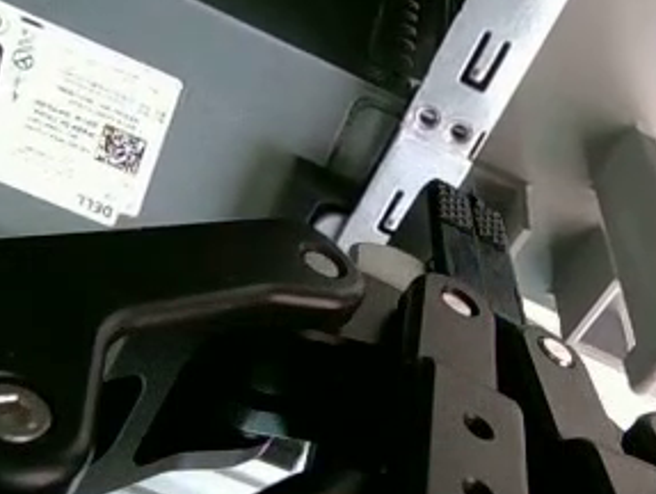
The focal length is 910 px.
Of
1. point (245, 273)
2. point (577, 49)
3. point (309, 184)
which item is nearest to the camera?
point (245, 273)

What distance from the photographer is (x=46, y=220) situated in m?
0.22

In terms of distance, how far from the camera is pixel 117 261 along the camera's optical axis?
0.324 feet

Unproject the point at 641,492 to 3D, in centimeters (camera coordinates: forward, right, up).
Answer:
(9.4, 3.4, -2.6)

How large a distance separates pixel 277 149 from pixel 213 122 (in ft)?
0.05

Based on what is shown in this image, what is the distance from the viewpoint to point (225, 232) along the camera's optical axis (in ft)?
0.37

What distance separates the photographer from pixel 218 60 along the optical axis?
7.77 inches

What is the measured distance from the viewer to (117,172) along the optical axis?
0.21 meters

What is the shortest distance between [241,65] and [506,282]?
0.275 feet

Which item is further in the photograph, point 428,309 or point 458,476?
point 428,309

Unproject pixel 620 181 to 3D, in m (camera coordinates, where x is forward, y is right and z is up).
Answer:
(0.340, 0.112, 0.025)

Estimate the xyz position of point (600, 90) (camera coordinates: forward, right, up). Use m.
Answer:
(0.347, 0.105, 0.060)

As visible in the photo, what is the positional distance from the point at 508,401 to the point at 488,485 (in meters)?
0.02

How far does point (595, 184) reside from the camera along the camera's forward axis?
0.36m

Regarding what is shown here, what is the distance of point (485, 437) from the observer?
9.5 centimetres

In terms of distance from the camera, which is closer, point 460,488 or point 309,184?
point 460,488

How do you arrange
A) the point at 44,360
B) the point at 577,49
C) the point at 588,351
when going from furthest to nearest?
the point at 588,351
the point at 577,49
the point at 44,360

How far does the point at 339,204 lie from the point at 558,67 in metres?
0.18

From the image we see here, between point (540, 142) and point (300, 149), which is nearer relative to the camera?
point (300, 149)

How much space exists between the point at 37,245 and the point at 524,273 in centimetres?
31.9

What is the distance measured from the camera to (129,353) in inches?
3.66

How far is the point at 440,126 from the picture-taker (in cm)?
18.3

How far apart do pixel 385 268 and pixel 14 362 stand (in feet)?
0.23
